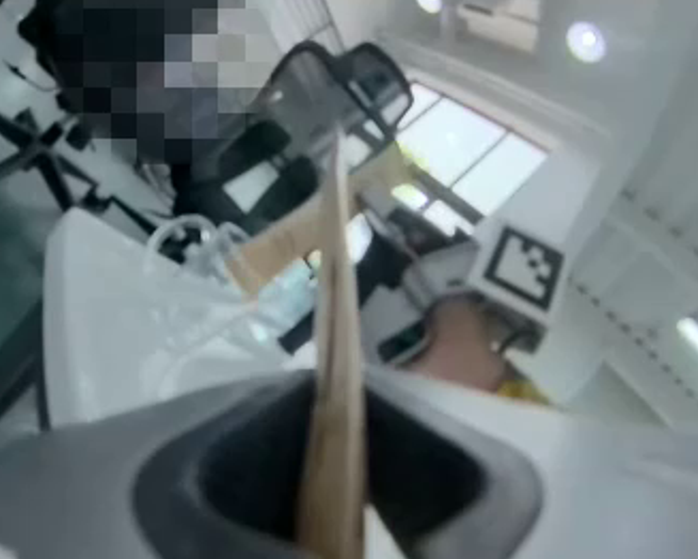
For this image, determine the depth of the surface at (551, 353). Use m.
3.63 metres
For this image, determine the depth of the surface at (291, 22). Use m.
4.35 metres
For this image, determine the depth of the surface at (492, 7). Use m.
3.33 metres
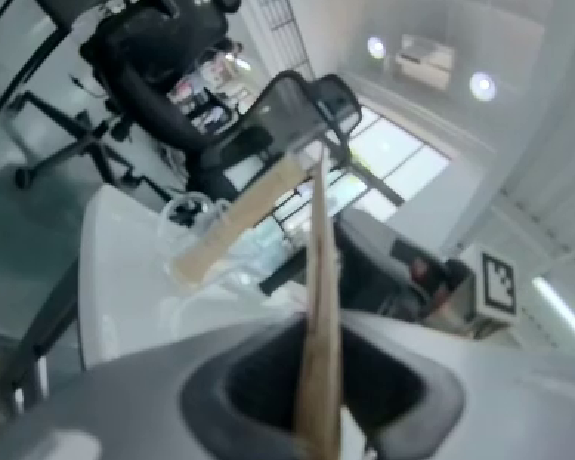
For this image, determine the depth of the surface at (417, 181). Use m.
4.37 metres
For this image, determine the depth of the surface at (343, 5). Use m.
3.79 metres
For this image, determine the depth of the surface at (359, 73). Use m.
5.16 metres
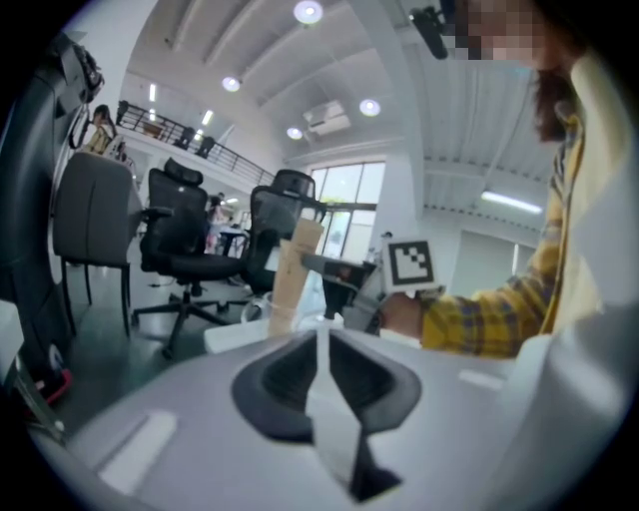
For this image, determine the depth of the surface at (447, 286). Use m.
3.04 metres
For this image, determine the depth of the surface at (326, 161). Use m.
5.13 metres
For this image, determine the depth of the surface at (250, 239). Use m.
0.95 metres
